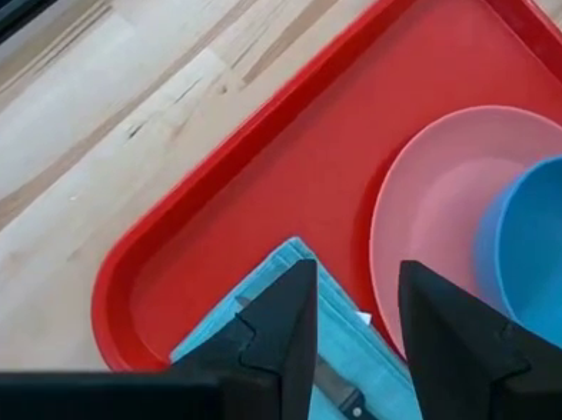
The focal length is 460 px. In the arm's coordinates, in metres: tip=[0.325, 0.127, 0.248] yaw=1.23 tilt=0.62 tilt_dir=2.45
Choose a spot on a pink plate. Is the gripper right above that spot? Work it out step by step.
Pink plate: at (459, 162)
Where the gripper would land: (257, 303)
Offset right in the image: about 0.162 m
Offset up in the image: about 0.116 m
Image right, in the arm's axes = (cos(yaw), sin(yaw)) = (cos(1.23), sin(1.23)) = (0.334, 0.942)
Image up, in the arm's axes = (-sin(yaw), cos(yaw)) = (-0.942, 0.334)
Move = offset right * image right + offset up * image up = 0.162 * (0.334, 0.942) + 0.116 * (-0.942, 0.334) = (-0.055, 0.191) m
Goal = tip + move = (0.325, 0.127) + (-0.055, 0.191) = (0.270, 0.318) m
Length of the move = sqrt((-0.055)^2 + 0.191^2) = 0.199 m
Lined up (within 0.02 m)? 0.199 >= 0.02, so no
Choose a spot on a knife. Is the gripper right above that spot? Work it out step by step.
Knife: at (345, 395)
Where the gripper would land: (257, 303)
Offset right in the image: about 0.064 m
Offset up in the image: about -0.066 m
Image right, in the arm's axes = (cos(yaw), sin(yaw)) = (cos(1.23), sin(1.23)) = (0.334, 0.942)
Image up, in the arm's axes = (-sin(yaw), cos(yaw)) = (-0.942, 0.334)
Move = offset right * image right + offset up * image up = 0.064 * (0.334, 0.942) + (-0.066) * (-0.942, 0.334) = (0.084, 0.038) m
Goal = tip + move = (0.325, 0.127) + (0.084, 0.038) = (0.409, 0.165) m
Length of the move = sqrt(0.084^2 + 0.038^2) = 0.092 m
Lined up (within 0.02 m)? 0.092 >= 0.02, so no
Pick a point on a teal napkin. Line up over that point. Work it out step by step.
Teal napkin: at (362, 357)
Where the gripper would land: (257, 303)
Offset right in the image: about 0.078 m
Offset up in the image: about -0.039 m
Image right, in the arm's axes = (cos(yaw), sin(yaw)) = (cos(1.23), sin(1.23)) = (0.334, 0.942)
Image up, in the arm's axes = (-sin(yaw), cos(yaw)) = (-0.942, 0.334)
Move = offset right * image right + offset up * image up = 0.078 * (0.334, 0.942) + (-0.039) * (-0.942, 0.334) = (0.063, 0.060) m
Goal = tip + move = (0.325, 0.127) + (0.063, 0.060) = (0.388, 0.187) m
Length of the move = sqrt(0.063^2 + 0.060^2) = 0.087 m
Already lined up (within 0.02 m)? 0.087 >= 0.02, so no
